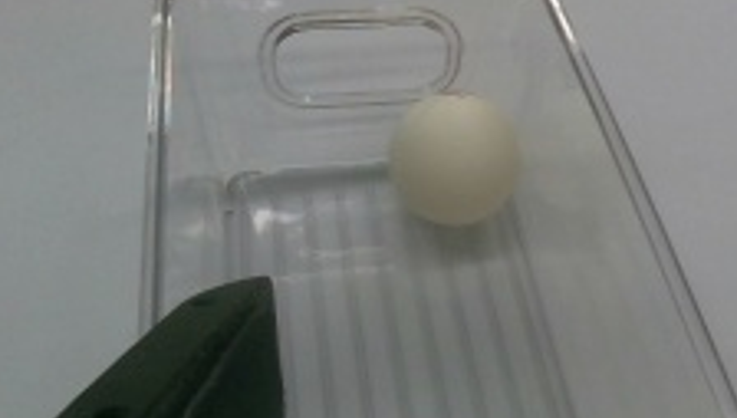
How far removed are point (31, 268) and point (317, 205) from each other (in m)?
0.087

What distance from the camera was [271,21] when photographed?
20.2 centimetres

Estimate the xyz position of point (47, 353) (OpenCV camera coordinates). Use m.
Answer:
(-0.089, 0.041, 0.212)

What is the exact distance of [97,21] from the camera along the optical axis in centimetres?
29.7

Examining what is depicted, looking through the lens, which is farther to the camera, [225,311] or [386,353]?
[386,353]

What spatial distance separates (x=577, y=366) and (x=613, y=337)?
1.6 cm

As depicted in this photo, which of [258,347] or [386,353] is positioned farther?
[386,353]

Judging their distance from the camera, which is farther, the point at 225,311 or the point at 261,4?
the point at 261,4

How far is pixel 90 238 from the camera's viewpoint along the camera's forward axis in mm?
236

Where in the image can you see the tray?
(166, 176)

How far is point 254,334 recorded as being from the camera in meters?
0.091

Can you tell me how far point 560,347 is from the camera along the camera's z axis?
0.674 feet

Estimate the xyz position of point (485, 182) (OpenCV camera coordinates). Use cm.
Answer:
(3.5, -0.8, 21.3)

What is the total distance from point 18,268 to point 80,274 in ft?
0.061

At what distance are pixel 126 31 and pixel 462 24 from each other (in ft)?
0.476

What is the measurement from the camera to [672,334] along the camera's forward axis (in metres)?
0.207

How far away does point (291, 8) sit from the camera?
20.0cm

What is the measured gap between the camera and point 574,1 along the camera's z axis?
30.7 cm
